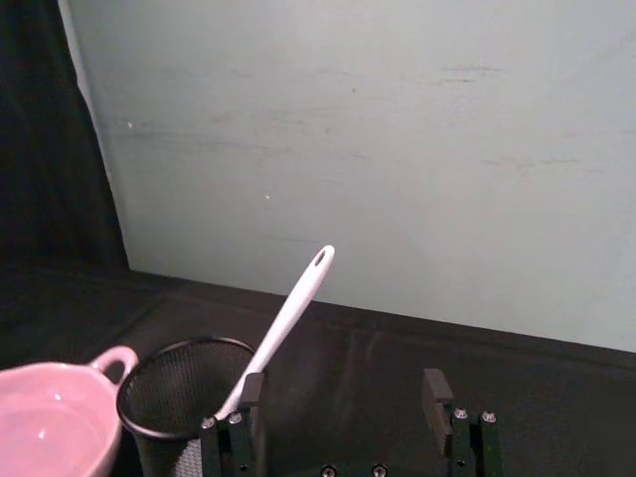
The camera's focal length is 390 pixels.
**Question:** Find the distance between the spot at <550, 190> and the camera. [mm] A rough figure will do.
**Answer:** 645 millimeters

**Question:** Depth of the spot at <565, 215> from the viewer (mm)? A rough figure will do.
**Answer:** 652 millimeters

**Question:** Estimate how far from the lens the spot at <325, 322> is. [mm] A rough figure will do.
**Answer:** 468 millimeters

